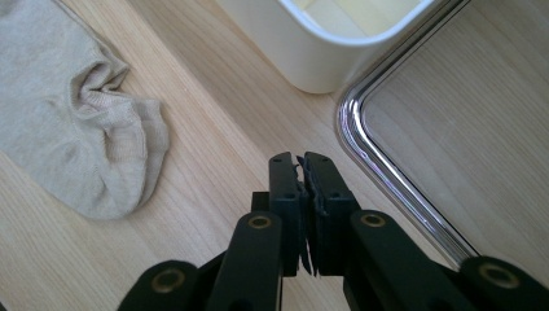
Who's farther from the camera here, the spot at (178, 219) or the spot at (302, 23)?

the spot at (178, 219)

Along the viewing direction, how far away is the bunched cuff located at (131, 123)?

17.6 cm

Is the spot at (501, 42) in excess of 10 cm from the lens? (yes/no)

yes

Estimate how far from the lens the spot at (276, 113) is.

18.1 cm

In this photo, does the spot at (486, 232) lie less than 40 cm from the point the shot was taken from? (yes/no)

yes

